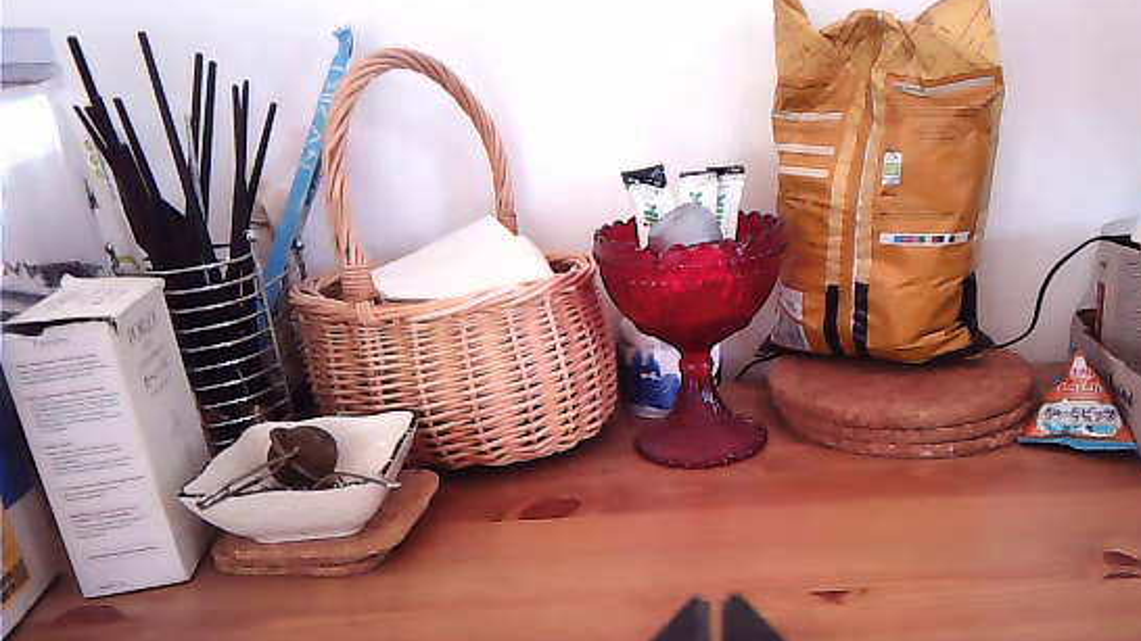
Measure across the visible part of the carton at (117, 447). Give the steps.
Physical size: about 17.3 cm
Edges: (69, 277), (158, 586)
Apparent size = sqrt((158 - 69)^2 + (586 - 277)^2) = 322 px
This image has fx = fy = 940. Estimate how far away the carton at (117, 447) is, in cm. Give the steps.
Depth = focal length * physical size / apparent size = 940 * 17.3 / 322 = 50.5 cm
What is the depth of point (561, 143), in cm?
69.9
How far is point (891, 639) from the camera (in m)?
0.426
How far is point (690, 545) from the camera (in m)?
0.517
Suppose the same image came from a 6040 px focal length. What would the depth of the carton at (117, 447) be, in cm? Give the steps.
Depth = focal length * physical size / apparent size = 6040 * 17.3 / 322 = 324.5 cm
